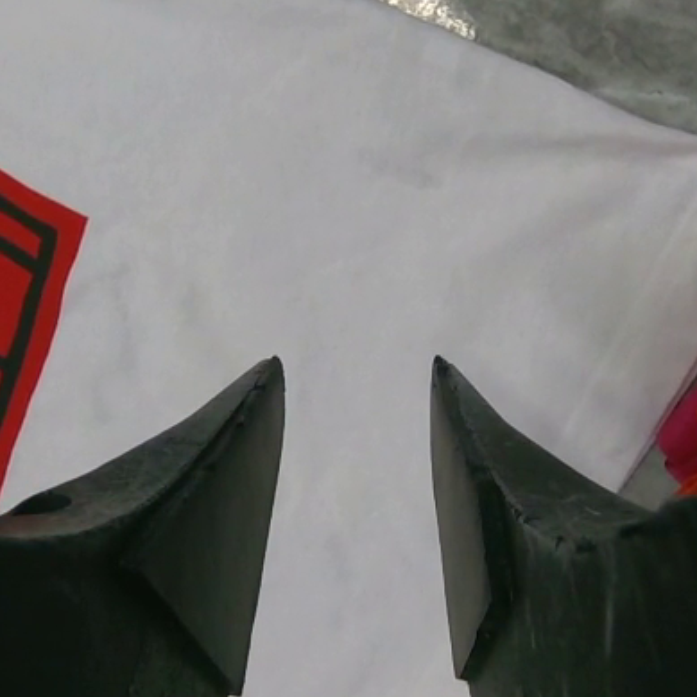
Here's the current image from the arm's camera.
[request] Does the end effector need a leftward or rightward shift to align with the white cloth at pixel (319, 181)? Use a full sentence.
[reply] To bring the tool in line with the white cloth at pixel (319, 181), nudge it left.
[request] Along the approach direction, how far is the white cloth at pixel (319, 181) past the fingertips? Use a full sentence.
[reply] Along the tool axis, the white cloth at pixel (319, 181) sits beyond the tool tip by 10.3 cm.
